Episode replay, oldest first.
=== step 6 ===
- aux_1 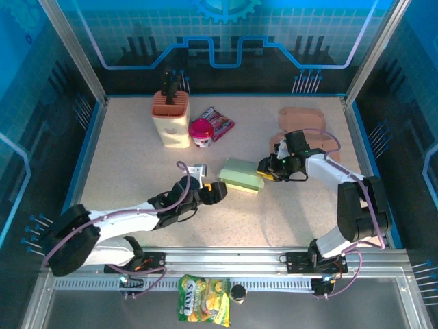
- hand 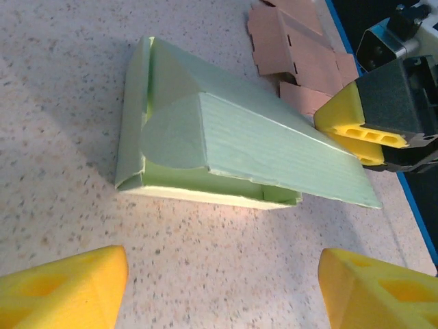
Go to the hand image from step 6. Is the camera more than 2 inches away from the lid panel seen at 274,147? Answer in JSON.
{"estimate": true}
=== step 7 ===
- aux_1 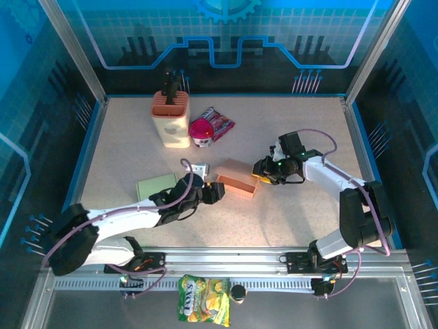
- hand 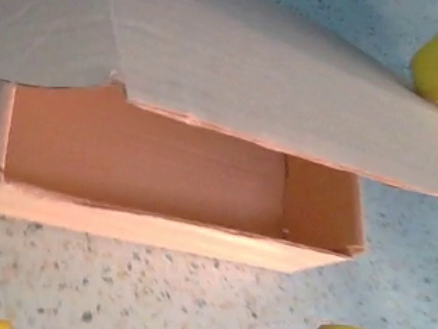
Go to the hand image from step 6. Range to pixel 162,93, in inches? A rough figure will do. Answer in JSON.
{"estimate_in": 6}
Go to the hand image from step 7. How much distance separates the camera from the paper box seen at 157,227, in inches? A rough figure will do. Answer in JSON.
{"estimate_in": 7}
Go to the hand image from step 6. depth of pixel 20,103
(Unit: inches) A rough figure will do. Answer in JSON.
{"estimate_in": 6}
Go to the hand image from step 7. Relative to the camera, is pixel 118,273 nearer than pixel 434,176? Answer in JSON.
{"estimate": false}
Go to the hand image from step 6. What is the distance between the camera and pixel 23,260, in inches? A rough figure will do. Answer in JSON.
{"estimate_in": 5}
